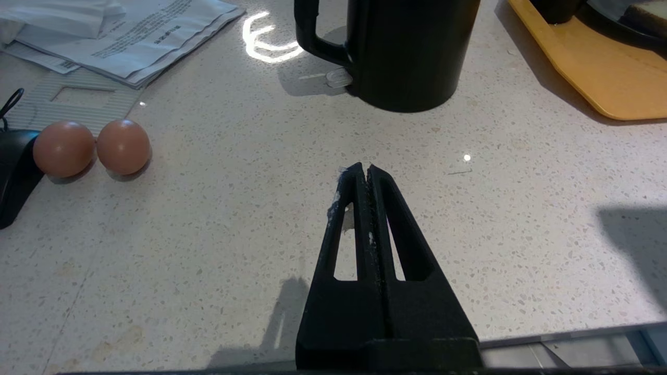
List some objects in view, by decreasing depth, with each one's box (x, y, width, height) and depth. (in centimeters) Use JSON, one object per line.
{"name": "white paper sheet", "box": [17, 0, 220, 79], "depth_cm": 45.6}
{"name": "white paper sheet", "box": [3, 42, 77, 32], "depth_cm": 42.7}
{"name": "yellow tray", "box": [509, 0, 158, 120], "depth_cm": 40.7}
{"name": "white paper sheet", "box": [126, 8, 118, 77], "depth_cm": 40.4}
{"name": "black mug", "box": [294, 0, 186, 112], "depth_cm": 33.5}
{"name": "brown egg", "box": [97, 119, 53, 56], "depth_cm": 32.2}
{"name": "brown egg", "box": [33, 120, 62, 58], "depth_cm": 31.9}

